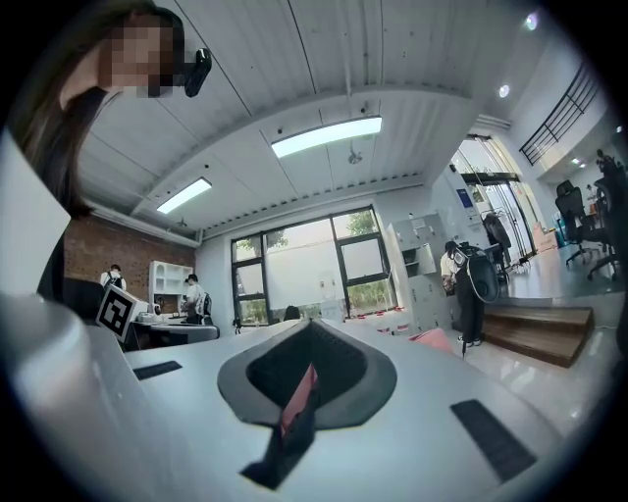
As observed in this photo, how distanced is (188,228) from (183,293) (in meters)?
1.71

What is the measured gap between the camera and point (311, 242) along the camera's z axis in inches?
129.39

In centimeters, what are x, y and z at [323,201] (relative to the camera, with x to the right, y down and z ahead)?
(18.9, -99.7, 299.1)

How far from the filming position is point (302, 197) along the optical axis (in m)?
3.08

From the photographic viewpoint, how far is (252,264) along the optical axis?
3.45 m

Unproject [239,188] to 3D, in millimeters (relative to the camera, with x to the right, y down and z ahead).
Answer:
(-1347, -1099, 2409)

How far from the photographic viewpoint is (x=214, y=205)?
267.3cm

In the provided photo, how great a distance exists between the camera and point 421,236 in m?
2.07

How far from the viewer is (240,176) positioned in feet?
7.04

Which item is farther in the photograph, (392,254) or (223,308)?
(223,308)

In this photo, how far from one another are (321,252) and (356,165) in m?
1.86

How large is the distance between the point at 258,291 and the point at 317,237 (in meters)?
1.87

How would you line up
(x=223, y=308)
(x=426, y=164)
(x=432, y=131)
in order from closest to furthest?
(x=432, y=131)
(x=426, y=164)
(x=223, y=308)

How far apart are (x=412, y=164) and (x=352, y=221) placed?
1.73 metres

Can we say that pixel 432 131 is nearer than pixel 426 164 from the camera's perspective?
Yes

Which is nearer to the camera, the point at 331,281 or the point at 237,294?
the point at 331,281

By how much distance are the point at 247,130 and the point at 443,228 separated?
123.62 inches

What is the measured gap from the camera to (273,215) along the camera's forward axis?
3.17m

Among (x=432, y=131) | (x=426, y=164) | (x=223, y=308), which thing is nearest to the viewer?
(x=432, y=131)

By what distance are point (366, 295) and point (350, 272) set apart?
1.910ft

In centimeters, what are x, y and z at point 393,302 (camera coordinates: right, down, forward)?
(159.6, 106.9, 265.8)

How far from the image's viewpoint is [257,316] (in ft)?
10.42

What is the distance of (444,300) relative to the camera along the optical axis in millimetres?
1768
